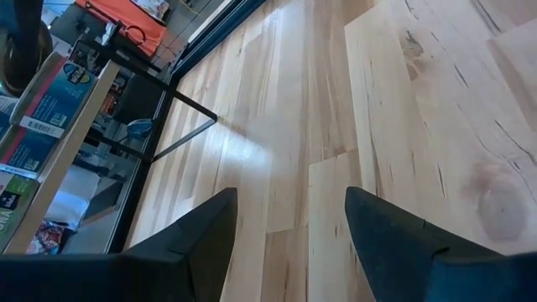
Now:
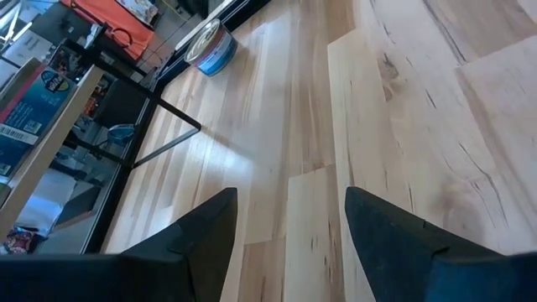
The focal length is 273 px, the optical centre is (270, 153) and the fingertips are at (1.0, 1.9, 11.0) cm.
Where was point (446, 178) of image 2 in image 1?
[481, 158]
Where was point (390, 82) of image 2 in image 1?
[414, 60]
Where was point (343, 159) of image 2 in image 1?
[366, 144]
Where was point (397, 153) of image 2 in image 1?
[425, 134]
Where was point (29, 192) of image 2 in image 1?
[55, 188]
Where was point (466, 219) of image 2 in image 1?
[506, 201]
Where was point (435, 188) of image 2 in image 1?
[468, 169]
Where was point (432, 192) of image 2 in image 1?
[465, 174]
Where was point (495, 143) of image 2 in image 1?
out of view
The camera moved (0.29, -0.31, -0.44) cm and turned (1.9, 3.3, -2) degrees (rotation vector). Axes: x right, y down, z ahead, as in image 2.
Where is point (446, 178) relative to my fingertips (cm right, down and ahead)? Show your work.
In image 1: (481, 158)
Lens distortion: small
Corrected for the turn = (481, 158) rotated by (-1.9, -3.3, 2) degrees = (457, 173)
Parallax in x = 457 - 446 = 11 px
Pixels from centre = 457 - 270 = 187 px
Depth = (focal length × move right - pixels from centre × move ahead) / parallax = (273 × 0.29 - 187 × (-0.44)) / 11 = (79.17 - (-82.28)) / 11 = 161.45 / 11 = 14.7 cm
Right of the camera = (x - centre x) × depth / focal length = (446 - 270) × 14.7 / 273 = 9.5 cm
Down from the camera = (y - centre y) × depth / focal length = (178 - 153) × 14.7 / 273 = 1.3 cm
From the fingertips = (right, down, depth) - fingertips = (9.5, 1.3, 14.7) - (1.0, 1.9, 11.0) = (8.5, -0.6, 3.7) cm
Between the fingers? no
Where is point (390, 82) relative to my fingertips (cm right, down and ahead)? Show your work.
In image 1: (414, 60)
Lens distortion: small
Corrected for the turn = (414, 60) rotated by (-1.9, -3.3, 2) degrees = (396, 77)
Parallax in x = 396 - 390 = 6 px, too small to triangulate
Estimated depth ≈ 20.6 cm
Right of the camera ≈ 9.2 cm
Down from the camera ≈ -5.4 cm
From the fingertips = (right, down, depth) - fingertips = (9.2, -5.4, 20.6) - (1.0, 1.9, 11.0) = (8.2, -7.3, 9.6) cm
Between the fingers? no
